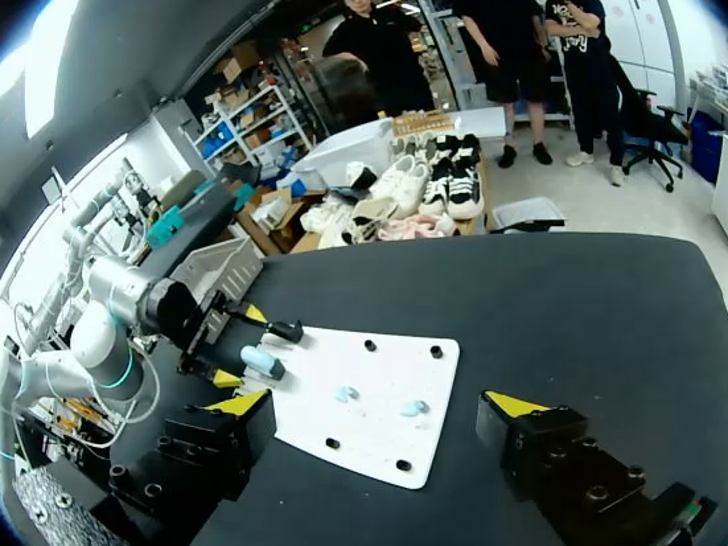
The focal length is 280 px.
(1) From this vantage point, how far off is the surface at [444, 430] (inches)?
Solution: Approx. 8.8in.
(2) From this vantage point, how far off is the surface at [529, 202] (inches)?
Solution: Approx. 56.8in.
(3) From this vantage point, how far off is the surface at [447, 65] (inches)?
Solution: Approx. 91.2in.
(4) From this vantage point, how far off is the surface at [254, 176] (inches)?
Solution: Approx. 140.4in.
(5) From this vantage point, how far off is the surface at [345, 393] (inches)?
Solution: Approx. 10.5in.
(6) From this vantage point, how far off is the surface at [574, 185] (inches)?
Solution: Approx. 56.1in.
